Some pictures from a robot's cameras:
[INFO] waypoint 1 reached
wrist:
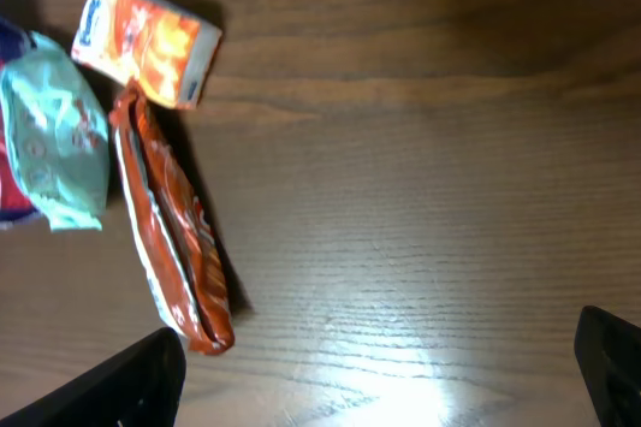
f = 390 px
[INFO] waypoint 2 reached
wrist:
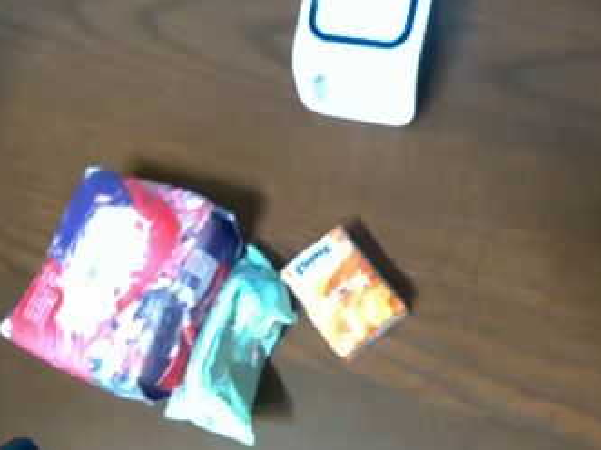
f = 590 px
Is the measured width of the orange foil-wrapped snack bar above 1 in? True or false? true
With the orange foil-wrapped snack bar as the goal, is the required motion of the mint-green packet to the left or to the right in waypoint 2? right
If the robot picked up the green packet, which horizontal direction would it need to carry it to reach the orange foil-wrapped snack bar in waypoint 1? right
